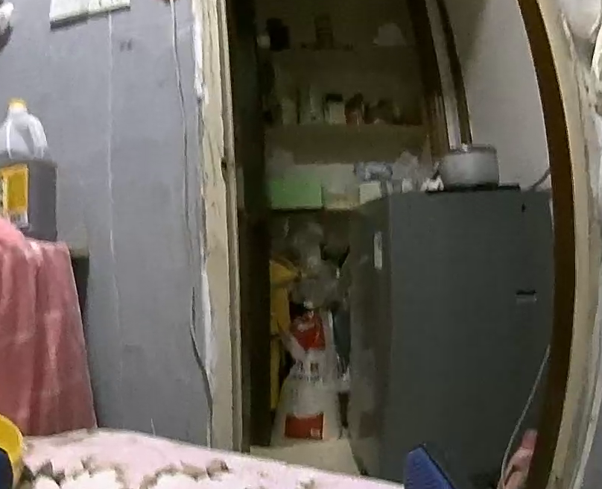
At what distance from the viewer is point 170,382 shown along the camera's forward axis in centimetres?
74.2

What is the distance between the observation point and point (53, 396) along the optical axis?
1.823 ft

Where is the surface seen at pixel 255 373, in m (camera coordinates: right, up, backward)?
(-0.154, -0.448, -1.547)

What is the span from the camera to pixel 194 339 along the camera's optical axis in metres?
0.75

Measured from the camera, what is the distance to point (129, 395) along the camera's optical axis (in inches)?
28.98

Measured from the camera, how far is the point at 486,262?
3.685ft

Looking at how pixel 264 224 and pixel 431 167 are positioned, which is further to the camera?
pixel 431 167

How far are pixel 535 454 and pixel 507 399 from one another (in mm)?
250

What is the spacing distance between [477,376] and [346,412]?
2.283ft

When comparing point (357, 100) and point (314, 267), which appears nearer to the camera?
point (314, 267)

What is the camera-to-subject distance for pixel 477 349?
3.654 feet

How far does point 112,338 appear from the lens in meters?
0.74

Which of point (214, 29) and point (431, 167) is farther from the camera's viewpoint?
point (431, 167)

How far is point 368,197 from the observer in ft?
6.79

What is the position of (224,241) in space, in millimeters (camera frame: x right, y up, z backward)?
(-126, 6, -757)

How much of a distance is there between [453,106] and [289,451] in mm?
1577

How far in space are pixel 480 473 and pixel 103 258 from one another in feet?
3.69

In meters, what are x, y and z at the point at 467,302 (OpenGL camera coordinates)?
(0.431, -0.131, -1.116)

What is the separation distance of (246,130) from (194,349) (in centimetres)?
103.1

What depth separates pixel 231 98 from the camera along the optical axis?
2.621 feet

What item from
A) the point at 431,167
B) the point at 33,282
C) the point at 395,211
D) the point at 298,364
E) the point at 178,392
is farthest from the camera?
the point at 431,167

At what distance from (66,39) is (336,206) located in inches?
54.02

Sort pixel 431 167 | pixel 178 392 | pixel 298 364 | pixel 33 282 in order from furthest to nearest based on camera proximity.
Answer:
pixel 431 167 → pixel 298 364 → pixel 178 392 → pixel 33 282
